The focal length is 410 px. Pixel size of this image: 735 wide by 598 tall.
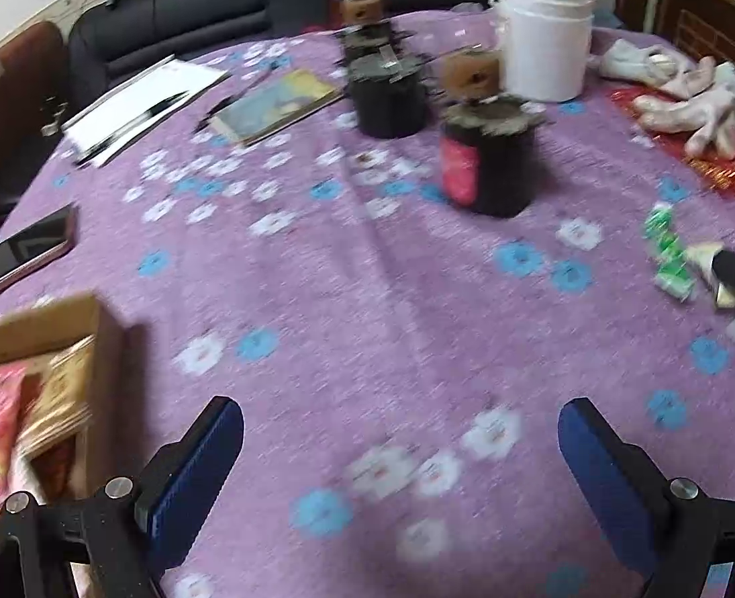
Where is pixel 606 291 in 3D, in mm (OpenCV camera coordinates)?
(130, -3, 199)

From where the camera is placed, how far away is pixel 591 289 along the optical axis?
0.659 feet

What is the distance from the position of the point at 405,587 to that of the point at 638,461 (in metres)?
0.110

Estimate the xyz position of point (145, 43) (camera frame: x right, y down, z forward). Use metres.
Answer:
(-0.761, -0.828, 1.029)

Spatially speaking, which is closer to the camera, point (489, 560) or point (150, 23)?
point (489, 560)

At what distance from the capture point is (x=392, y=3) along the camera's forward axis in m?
1.049

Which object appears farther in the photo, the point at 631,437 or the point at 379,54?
the point at 379,54

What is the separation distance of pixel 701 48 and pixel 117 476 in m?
1.412

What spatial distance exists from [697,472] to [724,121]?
31.0cm

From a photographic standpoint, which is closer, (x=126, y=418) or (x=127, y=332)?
(x=126, y=418)

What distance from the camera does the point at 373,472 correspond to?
0.165m

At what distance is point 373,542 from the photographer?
0.147 m

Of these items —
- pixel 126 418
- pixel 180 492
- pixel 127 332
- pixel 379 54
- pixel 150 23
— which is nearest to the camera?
pixel 180 492

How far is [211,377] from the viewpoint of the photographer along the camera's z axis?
200 millimetres

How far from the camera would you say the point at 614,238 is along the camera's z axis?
0.217 meters

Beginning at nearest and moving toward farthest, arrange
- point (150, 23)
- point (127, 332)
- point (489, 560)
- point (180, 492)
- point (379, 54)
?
1. point (180, 492)
2. point (489, 560)
3. point (127, 332)
4. point (379, 54)
5. point (150, 23)

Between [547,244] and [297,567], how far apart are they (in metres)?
0.210

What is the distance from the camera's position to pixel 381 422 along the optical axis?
178 mm

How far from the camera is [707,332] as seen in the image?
0.568 ft

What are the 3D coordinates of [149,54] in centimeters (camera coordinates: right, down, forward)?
(-74.7, -79.6, 105.4)

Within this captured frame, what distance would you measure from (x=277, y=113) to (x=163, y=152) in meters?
0.119

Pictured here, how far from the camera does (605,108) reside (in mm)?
304

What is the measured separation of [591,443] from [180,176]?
34.1cm
